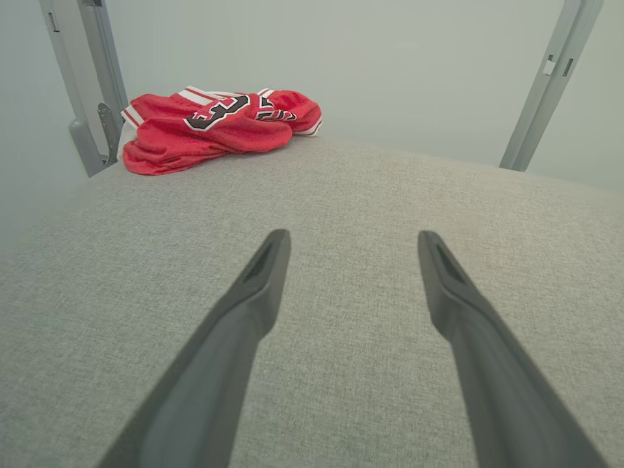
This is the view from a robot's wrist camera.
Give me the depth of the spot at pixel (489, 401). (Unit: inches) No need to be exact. 2 inches
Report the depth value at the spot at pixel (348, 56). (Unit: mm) 669 millimetres
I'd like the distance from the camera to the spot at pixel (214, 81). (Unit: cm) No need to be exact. 77 centimetres
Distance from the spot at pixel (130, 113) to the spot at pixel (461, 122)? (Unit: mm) 640 millimetres
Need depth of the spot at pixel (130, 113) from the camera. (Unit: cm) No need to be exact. 39 centimetres
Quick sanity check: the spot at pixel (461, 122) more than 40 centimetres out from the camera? Yes
